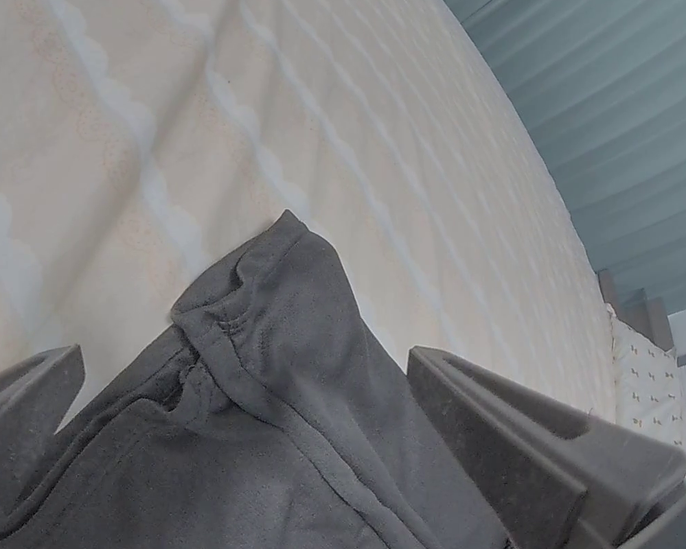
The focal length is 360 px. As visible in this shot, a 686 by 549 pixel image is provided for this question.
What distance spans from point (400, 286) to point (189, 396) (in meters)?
0.180

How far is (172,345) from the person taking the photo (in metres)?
0.138

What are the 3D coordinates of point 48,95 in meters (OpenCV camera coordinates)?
(-0.124, -0.073, 0.105)

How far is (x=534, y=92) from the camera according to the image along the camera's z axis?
1.277 meters

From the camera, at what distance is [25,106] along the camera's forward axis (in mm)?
97

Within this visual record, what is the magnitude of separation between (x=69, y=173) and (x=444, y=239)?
318 mm

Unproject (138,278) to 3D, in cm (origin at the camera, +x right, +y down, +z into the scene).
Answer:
(-8.2, 0.5, 13.1)

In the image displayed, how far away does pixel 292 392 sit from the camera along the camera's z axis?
0.161 meters

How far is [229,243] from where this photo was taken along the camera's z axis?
0.169 m

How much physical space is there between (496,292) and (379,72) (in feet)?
0.927

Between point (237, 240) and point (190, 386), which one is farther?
point (237, 240)

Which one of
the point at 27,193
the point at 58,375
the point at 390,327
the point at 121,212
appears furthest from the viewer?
the point at 390,327

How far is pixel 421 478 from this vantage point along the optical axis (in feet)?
0.757

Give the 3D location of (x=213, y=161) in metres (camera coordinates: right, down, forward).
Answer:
(-0.066, -0.057, 0.169)

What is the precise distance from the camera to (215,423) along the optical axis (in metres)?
0.136

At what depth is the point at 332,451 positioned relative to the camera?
0.168m

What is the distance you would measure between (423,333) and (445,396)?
19.9 centimetres

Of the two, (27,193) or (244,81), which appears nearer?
(27,193)

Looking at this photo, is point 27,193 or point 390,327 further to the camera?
point 390,327

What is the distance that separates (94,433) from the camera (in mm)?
104

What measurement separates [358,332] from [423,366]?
0.102m

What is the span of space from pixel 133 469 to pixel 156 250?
0.287 feet

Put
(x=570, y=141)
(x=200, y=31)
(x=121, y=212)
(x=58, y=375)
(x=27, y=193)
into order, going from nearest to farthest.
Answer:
1. (x=58, y=375)
2. (x=27, y=193)
3. (x=121, y=212)
4. (x=200, y=31)
5. (x=570, y=141)
